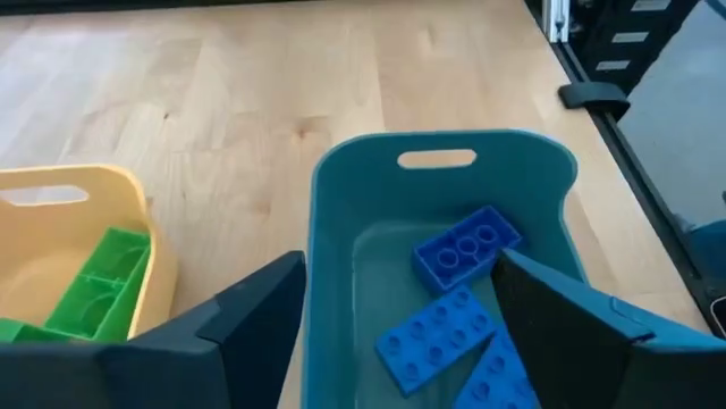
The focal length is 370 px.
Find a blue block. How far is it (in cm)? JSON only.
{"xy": [429, 341], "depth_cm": 19.9}
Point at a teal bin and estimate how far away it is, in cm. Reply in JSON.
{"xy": [387, 205], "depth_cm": 24.5}
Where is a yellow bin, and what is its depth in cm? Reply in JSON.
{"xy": [51, 233], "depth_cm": 23.4}
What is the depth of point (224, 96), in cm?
34.9
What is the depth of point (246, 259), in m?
0.253
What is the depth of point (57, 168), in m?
0.199
